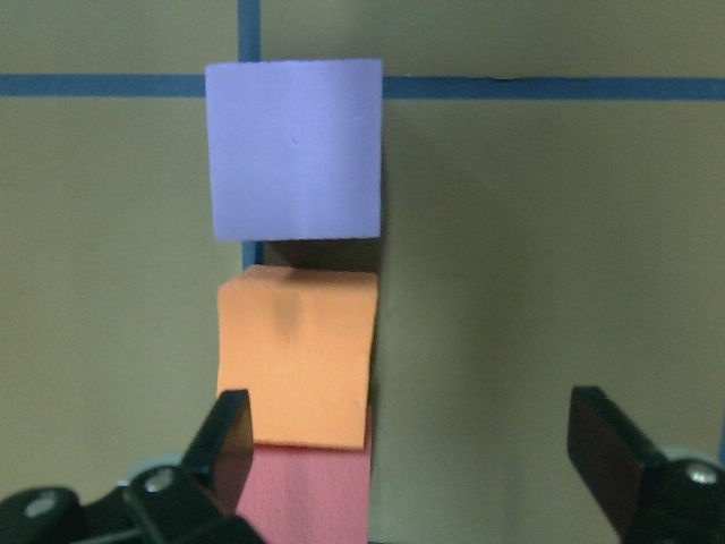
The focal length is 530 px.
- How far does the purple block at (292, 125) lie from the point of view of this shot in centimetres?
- 17.2 centimeters
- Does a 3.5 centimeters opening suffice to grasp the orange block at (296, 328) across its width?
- nope
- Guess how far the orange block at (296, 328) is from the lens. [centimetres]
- 19.3 centimeters
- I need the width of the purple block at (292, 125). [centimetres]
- 5.6 centimeters
